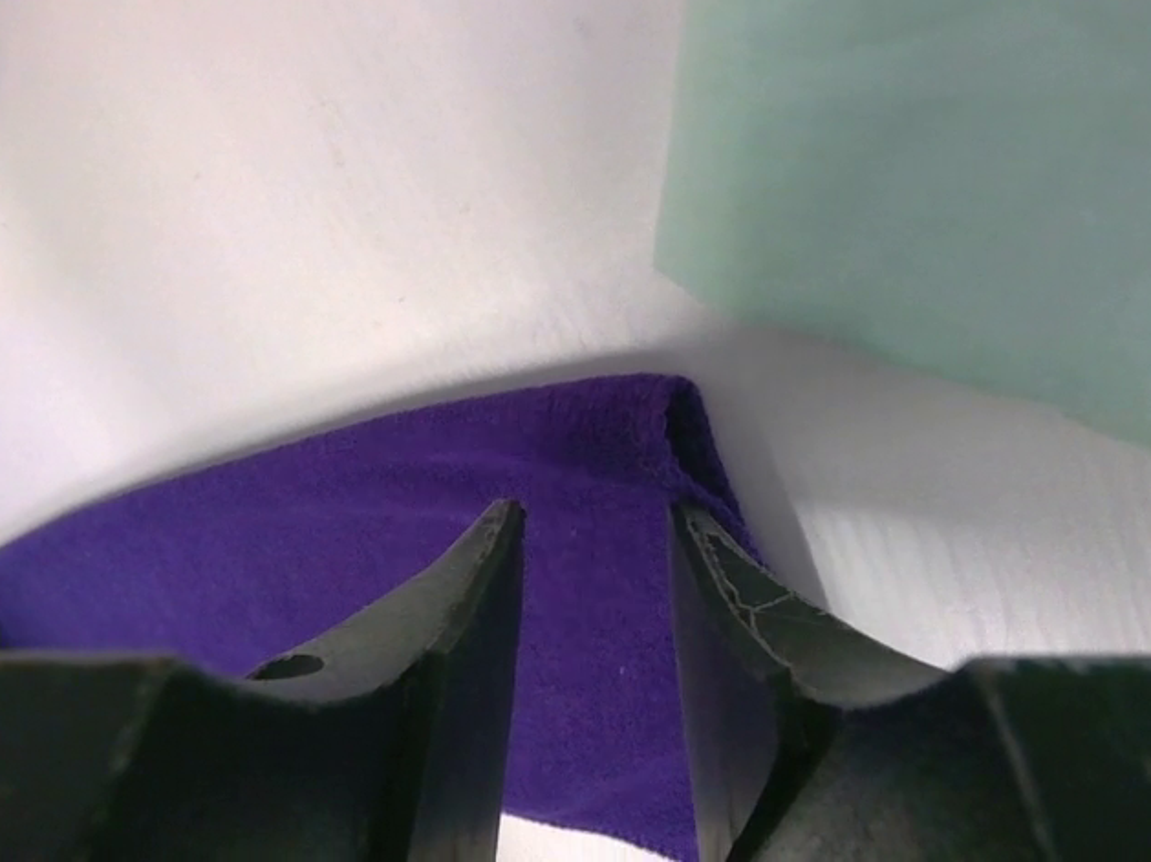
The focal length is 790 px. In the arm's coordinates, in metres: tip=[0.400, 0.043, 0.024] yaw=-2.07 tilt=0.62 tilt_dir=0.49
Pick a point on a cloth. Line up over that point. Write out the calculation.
Cloth: at (1023, 183)
Going straight down, the gripper lands at: (628, 478)
Error right in the picture ≈ 0.057 m
Error up in the picture ≈ 0.069 m
Picture right, in the arm's axes = (cos(yaw), sin(yaw)) = (cos(-2.07), sin(-2.07)) = (-0.479, -0.878)
Picture up, in the arm's axes = (-sin(yaw), cos(yaw)) = (0.878, -0.479)
Move = error right × picture right + error up × picture up = 0.057 × (-0.479, -0.878) + 0.069 × (0.878, -0.479) = (0.033, -0.083) m
New position = tip + move = (0.400, 0.043) + (0.033, -0.083) = (0.433, -0.040) m
Distance to move = √(0.033² + (-0.083)²) = 0.089 m
Lined up already (within 0.02 m)? 0.089 ≥ 0.02, so no
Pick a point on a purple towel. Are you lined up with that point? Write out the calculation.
Purple towel: at (209, 568)
Going straight down, the gripper lands at: (628, 478)
Error right in the picture ≈ -0.181 m
Error up in the picture ≈ -0.111 m
Picture right, in the arm's axes = (cos(yaw), sin(yaw)) = (cos(-2.07), sin(-2.07)) = (-0.479, -0.878)
Picture up, in the arm's axes = (-sin(yaw), cos(yaw)) = (0.878, -0.479)
Move = error right × picture right + error up × picture up = -0.181 × (-0.479, -0.878) + (-0.111) × (0.878, -0.479) = (-0.011, 0.212) m
New position = tip + move = (0.400, 0.043) + (-0.011, 0.212) = (0.389, 0.255) m
Distance to move = √((-0.011)² + 0.212²) = 0.212 m
Lined up (within 0.02 m)? 0.212 ≥ 0.02, so no
